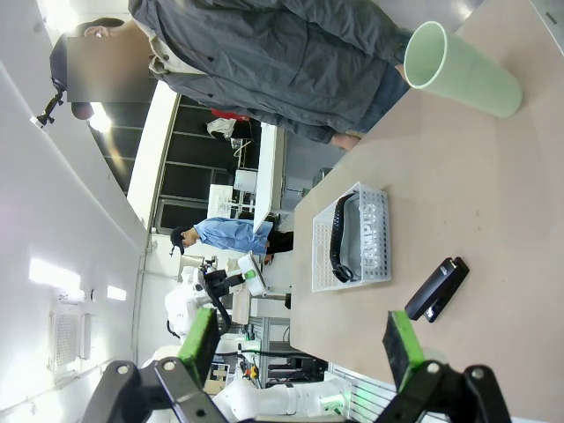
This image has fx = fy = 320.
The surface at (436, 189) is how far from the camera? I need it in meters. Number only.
0.50
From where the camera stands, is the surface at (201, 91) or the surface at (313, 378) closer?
surface at (201, 91)
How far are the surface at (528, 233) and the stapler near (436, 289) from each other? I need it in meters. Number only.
0.16
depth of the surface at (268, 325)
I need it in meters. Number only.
2.41
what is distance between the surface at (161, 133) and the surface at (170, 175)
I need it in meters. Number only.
0.99
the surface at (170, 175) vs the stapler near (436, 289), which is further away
surface at (170, 175)
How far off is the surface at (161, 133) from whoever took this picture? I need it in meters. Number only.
6.37
